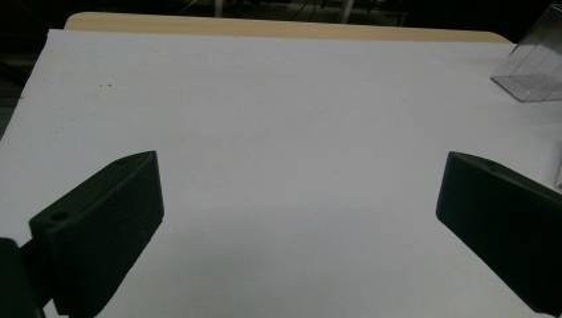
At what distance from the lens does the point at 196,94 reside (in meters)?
0.28

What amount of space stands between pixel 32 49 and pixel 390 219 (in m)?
1.48

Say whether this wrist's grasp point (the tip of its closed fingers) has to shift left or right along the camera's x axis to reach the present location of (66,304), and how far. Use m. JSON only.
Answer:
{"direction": "left", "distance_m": 0.053}

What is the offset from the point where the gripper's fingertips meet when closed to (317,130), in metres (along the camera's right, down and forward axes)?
(0.025, -0.030, 0.166)

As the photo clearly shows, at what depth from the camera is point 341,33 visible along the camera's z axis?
0.48m

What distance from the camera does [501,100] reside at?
38.2 cm

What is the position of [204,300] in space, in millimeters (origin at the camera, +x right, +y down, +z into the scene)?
(-44, 81, 164)

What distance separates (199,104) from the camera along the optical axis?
0.27 meters

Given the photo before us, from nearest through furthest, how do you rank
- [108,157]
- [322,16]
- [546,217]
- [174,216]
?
[546,217]
[174,216]
[108,157]
[322,16]

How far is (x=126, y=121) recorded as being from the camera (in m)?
0.24

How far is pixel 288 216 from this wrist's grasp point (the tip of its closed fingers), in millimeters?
106

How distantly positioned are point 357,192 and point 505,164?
0.18 meters

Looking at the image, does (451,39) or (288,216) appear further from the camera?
(451,39)

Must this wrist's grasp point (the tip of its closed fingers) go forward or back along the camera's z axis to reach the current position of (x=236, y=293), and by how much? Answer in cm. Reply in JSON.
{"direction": "forward", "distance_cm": 5.8}

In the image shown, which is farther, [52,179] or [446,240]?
[446,240]

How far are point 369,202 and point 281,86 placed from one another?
157mm

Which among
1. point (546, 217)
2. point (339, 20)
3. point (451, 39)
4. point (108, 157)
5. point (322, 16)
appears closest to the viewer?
point (546, 217)

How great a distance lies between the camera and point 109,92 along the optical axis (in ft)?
0.86

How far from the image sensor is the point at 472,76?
41.5 cm

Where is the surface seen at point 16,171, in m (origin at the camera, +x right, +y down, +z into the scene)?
(-0.181, 0.008, 0.195)

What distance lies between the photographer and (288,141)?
26.1 cm

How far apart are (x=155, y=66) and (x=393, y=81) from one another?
0.28 m

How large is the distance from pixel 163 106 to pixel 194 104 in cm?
2.7

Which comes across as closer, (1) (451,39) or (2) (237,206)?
(2) (237,206)

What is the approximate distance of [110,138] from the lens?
228mm

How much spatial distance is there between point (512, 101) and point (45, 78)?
1.778 ft

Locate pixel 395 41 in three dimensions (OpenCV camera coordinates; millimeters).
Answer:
(180, -185, 449)
